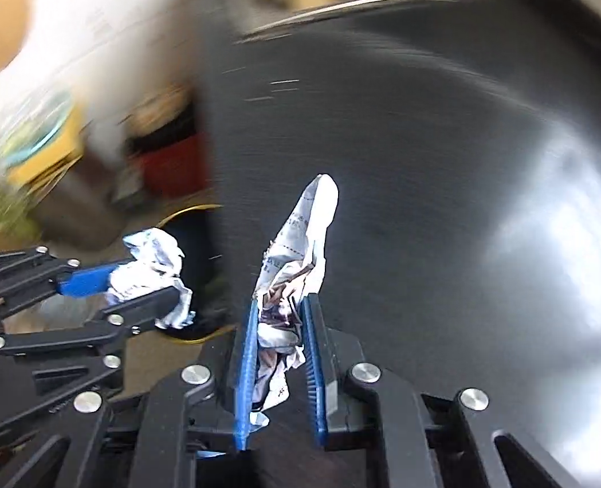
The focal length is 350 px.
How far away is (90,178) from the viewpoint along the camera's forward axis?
1.041 metres

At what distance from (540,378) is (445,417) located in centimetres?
17.2

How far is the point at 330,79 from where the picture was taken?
0.314m

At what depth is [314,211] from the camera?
149mm

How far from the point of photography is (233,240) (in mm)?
263

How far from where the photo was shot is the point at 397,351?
0.688ft

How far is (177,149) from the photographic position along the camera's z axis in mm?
1048

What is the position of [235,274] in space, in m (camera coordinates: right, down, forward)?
(-0.047, 0.022, 0.251)

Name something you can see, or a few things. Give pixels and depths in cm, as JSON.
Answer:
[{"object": "long twisted wrapper", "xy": [295, 264], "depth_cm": 14.2}]

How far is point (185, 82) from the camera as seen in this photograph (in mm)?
1095

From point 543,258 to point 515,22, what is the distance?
31.7 cm

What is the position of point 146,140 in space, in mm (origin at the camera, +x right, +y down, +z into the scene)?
(-493, -328, 1018)

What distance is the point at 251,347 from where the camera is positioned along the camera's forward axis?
0.095 m

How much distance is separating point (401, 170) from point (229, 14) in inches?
13.94

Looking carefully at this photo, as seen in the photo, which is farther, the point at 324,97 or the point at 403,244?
the point at 324,97

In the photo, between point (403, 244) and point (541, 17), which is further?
point (541, 17)

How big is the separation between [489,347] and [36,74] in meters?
1.361

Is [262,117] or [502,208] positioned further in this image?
[262,117]
